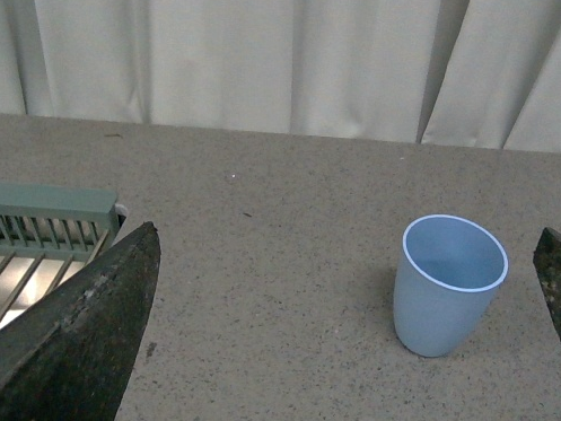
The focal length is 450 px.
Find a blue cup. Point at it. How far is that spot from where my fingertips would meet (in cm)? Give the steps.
Where the fingertips would meet: at (347, 239), depth ≈ 10.2 cm
Blue cup: at (452, 273), depth ≈ 38.6 cm
Forward = object depth - fingertip depth = 38.6 - 10.2 = 28.4 cm
Right of the fingertips ≈ 11.9 cm
Down from the fingertips ≈ 8.1 cm
Total distance = sqrt(forward^2 + right^2 + down^2) = sqrt(28.4^2 + 11.9^2 + 8.1^2) = 31.8 cm
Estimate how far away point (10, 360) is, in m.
0.061
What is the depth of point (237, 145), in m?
0.629
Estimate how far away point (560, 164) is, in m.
0.650
